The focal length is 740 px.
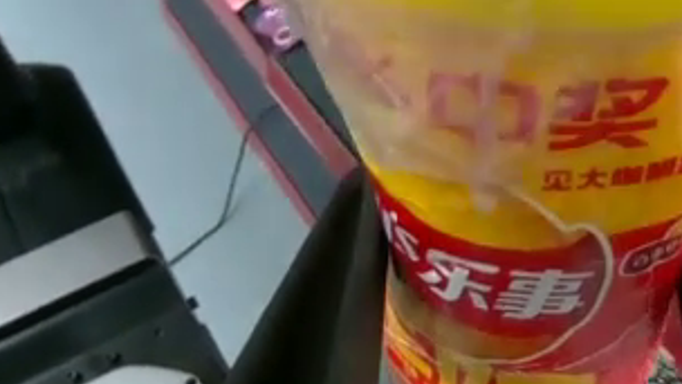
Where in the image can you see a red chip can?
(535, 28)

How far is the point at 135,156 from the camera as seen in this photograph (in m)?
1.692

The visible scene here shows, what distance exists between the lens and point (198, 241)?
5.036 feet

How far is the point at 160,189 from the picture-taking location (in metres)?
1.622

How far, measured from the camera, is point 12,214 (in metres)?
0.570

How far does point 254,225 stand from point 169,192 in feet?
0.700

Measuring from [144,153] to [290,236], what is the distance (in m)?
0.418

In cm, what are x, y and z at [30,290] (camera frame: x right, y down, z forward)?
(-20.4, 6.7, 53.3)

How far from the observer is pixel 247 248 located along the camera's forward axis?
150.4cm

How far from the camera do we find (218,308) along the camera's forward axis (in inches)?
57.21

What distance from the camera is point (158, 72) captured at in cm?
181.3

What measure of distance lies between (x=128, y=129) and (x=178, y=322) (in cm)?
129.2

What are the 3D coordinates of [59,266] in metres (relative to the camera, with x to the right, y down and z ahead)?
(-0.189, 0.051, 0.543)

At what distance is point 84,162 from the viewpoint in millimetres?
593
